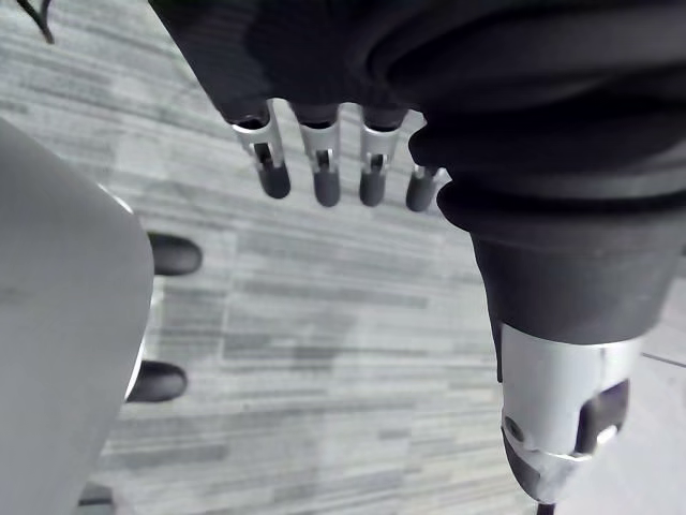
Q: Camera-to-point (266,496) range?
A: 64.1 cm
Q: How far away does point (471,303) sit from the point where this was shot?
A: 82.1 cm
Q: Is point (298,481) set back farther from the camera than point (214,264)?
A: Yes
Q: Need depth of point (254,442) from the camera.
A: 61.9 cm
Q: Of point (17,307) and point (385,393), which has the smaller depth?
A: Point (17,307)
Q: In three-dimensional space, how far apart are point (214,264) and point (385,393)?
A: 46.6 cm
Q: In the actual world, point (17,307) is how far from point (471,303)?
A: 83.8 cm
